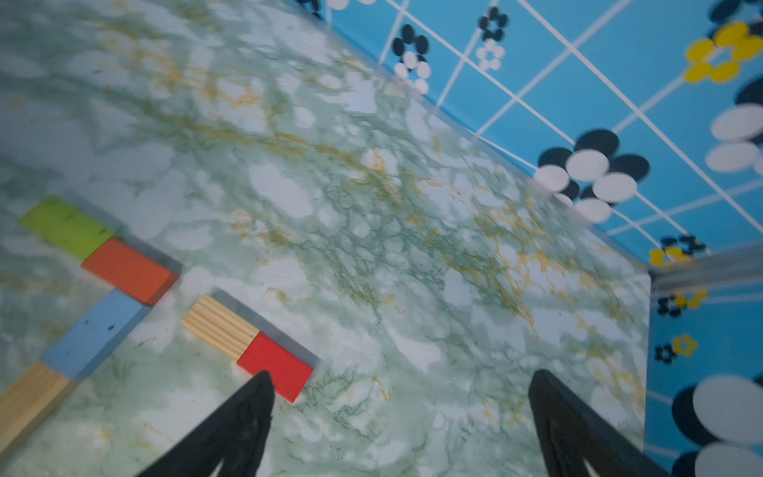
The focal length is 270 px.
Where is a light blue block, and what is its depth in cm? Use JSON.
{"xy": [91, 340], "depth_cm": 20.9}
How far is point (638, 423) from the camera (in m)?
0.354
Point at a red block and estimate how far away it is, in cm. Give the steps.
Location: (263, 356)
Endpoints: (248, 347), (303, 387)
Size in the image = √((303 − 248)² + (387 − 347)²) = 68 px
Real size ≈ 6.0 cm
Depth = focal length × real size / size in the image = 270 × 6.0 / 68 = 23.8 cm
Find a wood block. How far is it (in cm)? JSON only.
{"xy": [115, 262], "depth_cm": 23.0}
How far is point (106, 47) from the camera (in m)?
0.306
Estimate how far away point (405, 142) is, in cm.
39.6
